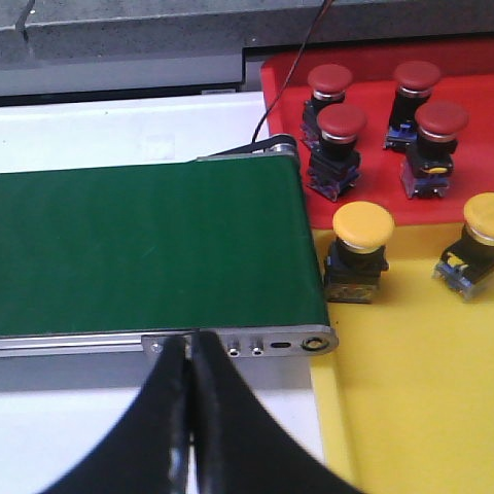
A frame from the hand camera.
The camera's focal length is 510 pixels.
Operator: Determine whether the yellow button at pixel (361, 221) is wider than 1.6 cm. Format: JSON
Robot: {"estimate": true}
